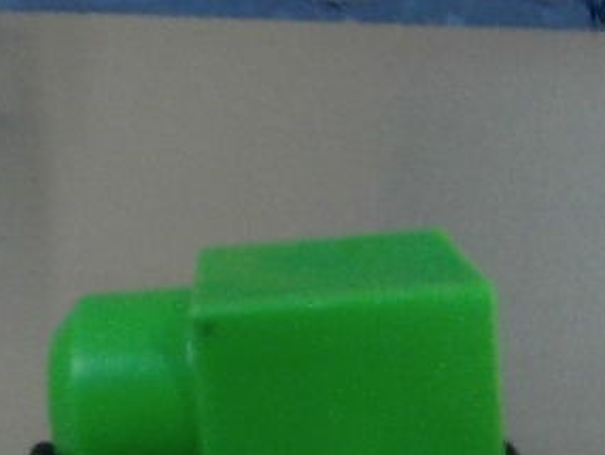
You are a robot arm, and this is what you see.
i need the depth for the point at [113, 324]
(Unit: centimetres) About 14.3 centimetres.
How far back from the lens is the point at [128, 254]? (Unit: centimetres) About 24.7 centimetres.
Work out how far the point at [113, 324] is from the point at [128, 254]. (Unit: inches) About 4.2 inches.
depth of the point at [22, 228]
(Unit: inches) About 9.5 inches.
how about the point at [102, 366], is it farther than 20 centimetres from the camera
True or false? False.
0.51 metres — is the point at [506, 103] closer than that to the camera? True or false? True.
